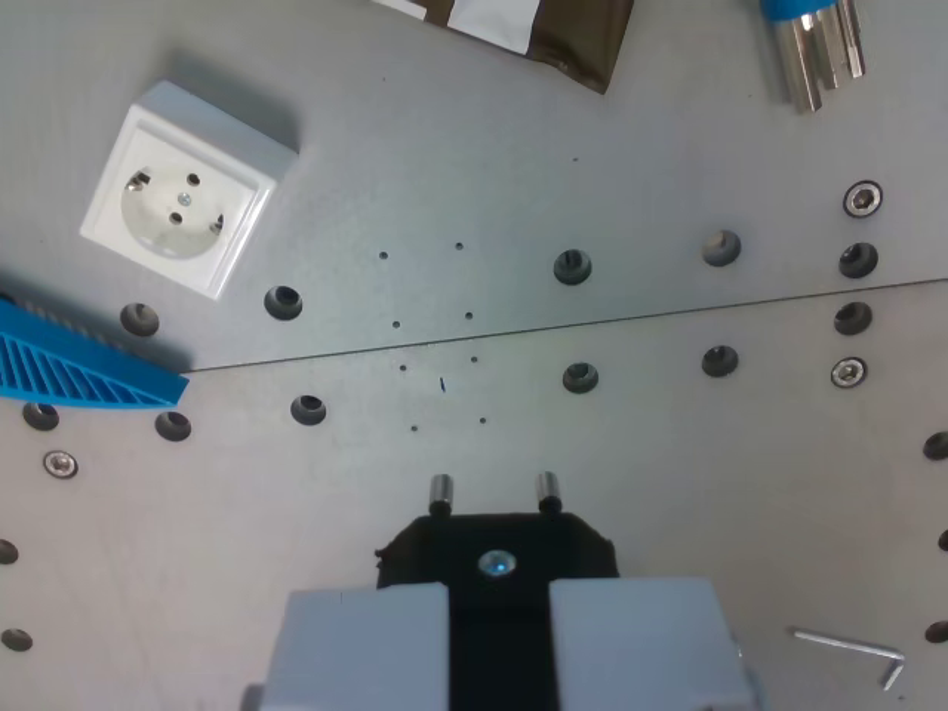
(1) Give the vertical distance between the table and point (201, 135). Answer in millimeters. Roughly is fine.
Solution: ~40 mm
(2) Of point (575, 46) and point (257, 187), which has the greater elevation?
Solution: point (257, 187)
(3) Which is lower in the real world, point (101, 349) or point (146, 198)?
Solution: point (101, 349)
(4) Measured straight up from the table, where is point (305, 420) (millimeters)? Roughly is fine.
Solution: ~0 mm
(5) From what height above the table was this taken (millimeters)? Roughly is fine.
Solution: ~402 mm
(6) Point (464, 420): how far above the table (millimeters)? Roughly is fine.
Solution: ~0 mm
